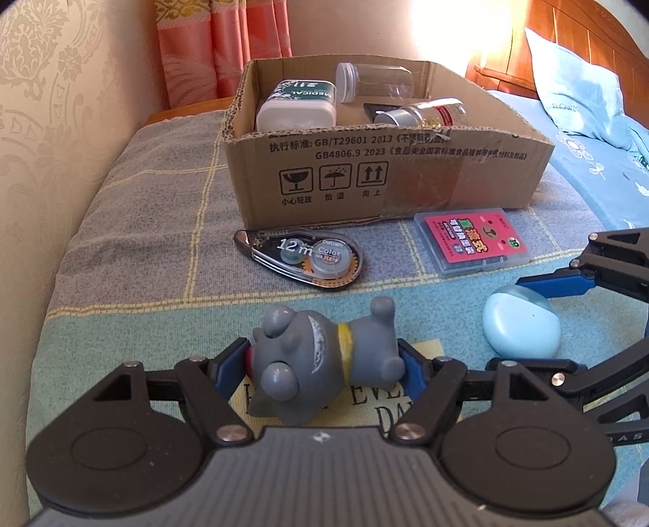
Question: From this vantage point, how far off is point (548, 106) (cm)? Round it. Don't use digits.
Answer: seventy-one centimetres

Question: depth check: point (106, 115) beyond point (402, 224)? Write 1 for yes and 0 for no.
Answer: 1

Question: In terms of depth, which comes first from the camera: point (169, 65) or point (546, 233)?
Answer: point (546, 233)

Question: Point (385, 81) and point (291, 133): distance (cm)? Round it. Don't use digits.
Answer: twenty-five centimetres

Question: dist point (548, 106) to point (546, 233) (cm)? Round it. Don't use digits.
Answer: ninety-four centimetres

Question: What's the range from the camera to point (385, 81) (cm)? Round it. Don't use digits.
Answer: thirty-two centimetres

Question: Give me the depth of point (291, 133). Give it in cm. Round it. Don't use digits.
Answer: fifteen centimetres

